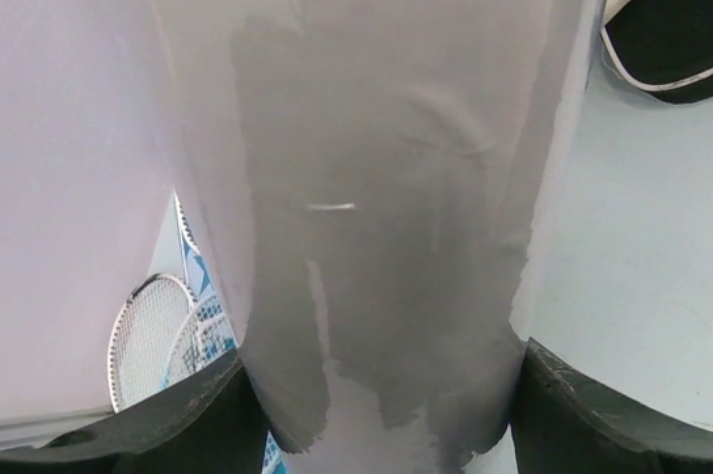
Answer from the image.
How long is a straight line from the fingertips to the black cover at (705, 11), in cm?

27.1 centimeters.

